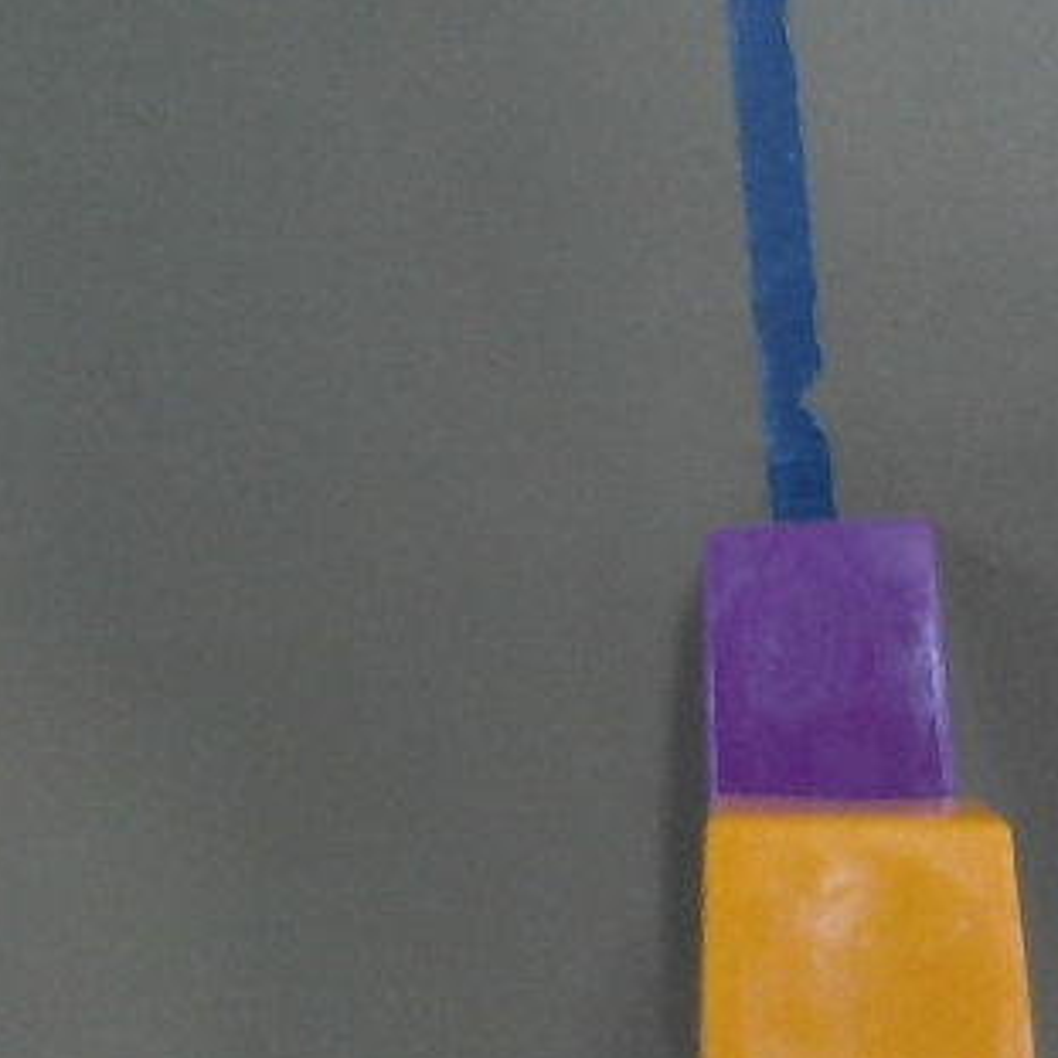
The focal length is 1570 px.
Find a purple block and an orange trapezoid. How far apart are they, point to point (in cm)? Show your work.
Purple block: pixel (821, 668), depth: about 20.0 cm
Orange trapezoid: pixel (862, 974), depth: about 15.6 cm
Gap across the image: about 2.1 cm
Depth gap = 20.0 - 15.6 = 4.4 cm
Straight-line distance = sqrt(gap across the image^2 + depth gap^2) = sqrt(2.1^2 + 4.4^2) = 4.9 cm
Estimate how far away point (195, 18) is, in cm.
24.6
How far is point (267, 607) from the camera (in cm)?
23.6
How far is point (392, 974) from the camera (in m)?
0.230
